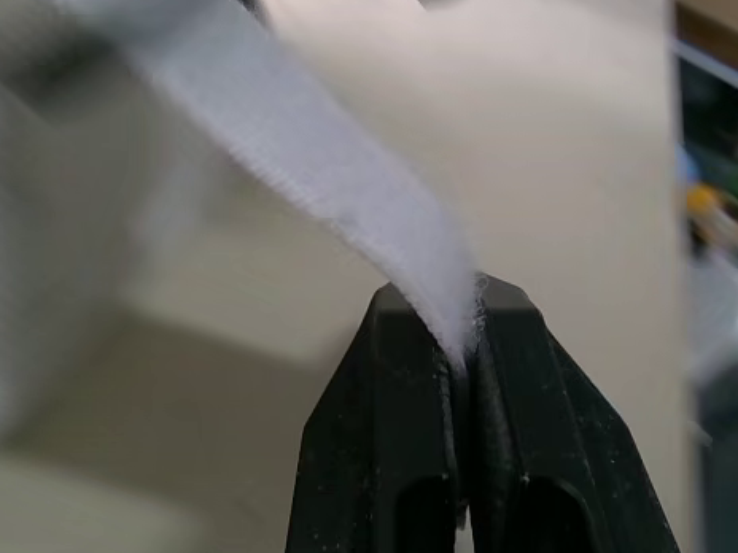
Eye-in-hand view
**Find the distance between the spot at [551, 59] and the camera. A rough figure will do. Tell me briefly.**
Approximately 163 mm.

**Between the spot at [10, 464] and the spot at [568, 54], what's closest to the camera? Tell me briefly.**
The spot at [10, 464] is nearer.

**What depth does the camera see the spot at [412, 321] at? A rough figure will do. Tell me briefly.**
It's roughly 76 mm from the lens.

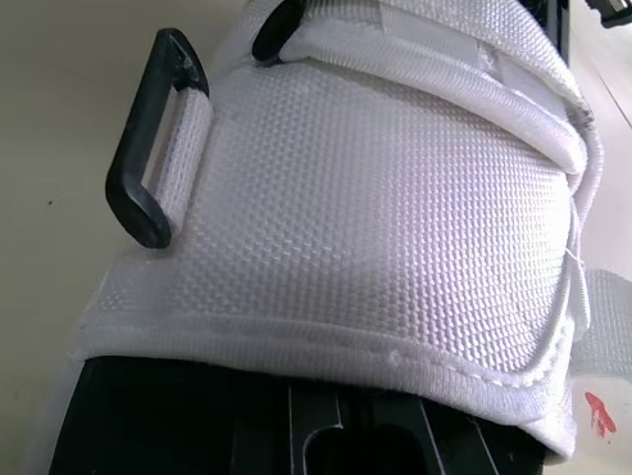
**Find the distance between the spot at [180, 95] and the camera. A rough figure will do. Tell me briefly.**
Approximately 80 mm.

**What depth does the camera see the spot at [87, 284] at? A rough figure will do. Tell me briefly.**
It's roughly 93 mm from the lens.

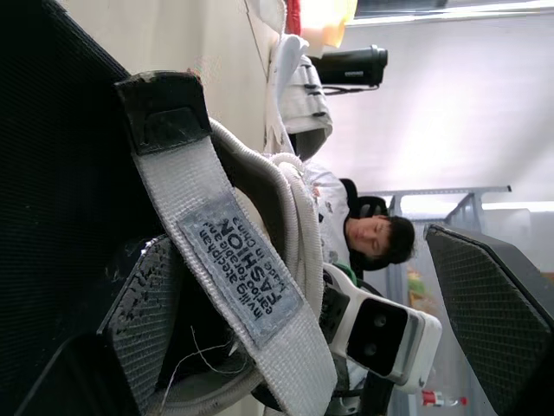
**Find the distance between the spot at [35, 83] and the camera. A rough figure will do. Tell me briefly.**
Approximately 71 mm.

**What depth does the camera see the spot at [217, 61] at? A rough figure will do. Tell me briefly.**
It's roughly 239 mm from the lens.

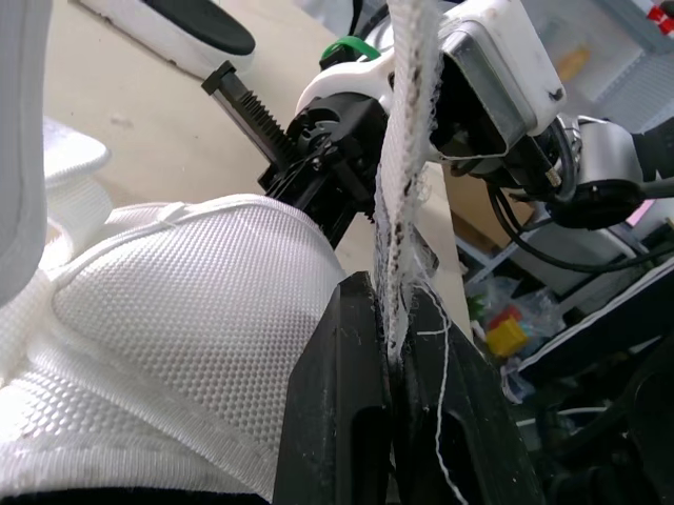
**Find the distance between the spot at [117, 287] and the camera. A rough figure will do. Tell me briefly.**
Approximately 81 mm.

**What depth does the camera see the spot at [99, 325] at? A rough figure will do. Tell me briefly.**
It's roughly 73 mm from the lens.

